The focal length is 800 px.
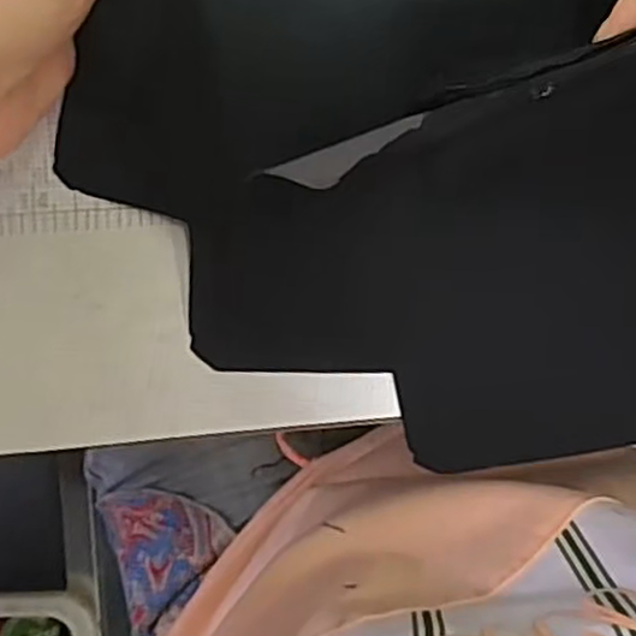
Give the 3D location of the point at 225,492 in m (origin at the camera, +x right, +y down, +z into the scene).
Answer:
(-0.050, 0.094, 0.461)

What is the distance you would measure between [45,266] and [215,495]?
24.1 cm

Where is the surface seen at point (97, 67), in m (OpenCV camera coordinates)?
(-0.064, -0.073, 0.233)

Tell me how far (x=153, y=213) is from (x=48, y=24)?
0.235ft

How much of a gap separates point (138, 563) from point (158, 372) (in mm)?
253

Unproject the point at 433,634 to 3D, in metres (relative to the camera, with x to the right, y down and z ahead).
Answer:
(0.031, 0.083, 0.222)

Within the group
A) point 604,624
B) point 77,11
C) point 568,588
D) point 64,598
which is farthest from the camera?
point 64,598

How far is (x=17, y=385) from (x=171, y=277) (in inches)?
2.17

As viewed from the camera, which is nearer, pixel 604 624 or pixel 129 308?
pixel 604 624

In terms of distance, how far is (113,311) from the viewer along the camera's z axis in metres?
0.251

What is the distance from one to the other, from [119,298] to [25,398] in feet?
0.132

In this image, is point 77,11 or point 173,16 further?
point 173,16

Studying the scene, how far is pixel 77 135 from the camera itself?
0.243 meters

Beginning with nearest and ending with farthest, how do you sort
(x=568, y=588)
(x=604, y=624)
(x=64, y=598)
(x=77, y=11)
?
(x=77, y=11), (x=604, y=624), (x=568, y=588), (x=64, y=598)

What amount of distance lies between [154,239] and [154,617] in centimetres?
28.8

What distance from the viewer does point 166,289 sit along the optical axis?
25.1 centimetres

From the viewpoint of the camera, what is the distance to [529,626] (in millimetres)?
225

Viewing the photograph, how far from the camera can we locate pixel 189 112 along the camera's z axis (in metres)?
0.236

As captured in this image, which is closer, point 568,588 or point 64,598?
point 568,588

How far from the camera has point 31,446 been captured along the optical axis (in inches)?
9.97

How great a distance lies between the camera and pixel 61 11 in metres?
0.189

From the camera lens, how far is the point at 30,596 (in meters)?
0.894

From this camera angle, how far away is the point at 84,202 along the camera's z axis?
25.0 centimetres
